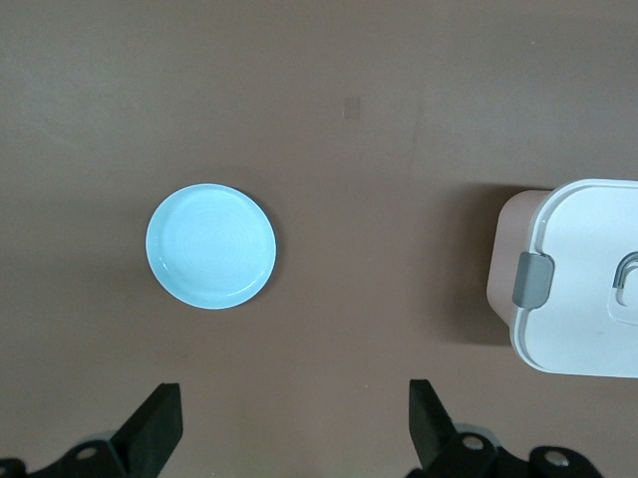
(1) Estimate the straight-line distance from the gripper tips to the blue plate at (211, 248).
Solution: 43.6 centimeters
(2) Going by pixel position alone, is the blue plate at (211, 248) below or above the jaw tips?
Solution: above
